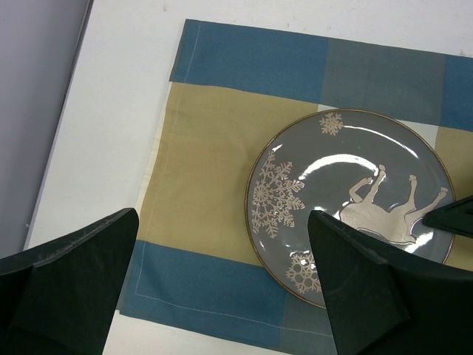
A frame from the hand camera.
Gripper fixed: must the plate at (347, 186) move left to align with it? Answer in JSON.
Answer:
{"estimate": true}
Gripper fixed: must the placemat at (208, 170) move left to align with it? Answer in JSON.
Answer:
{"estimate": false}
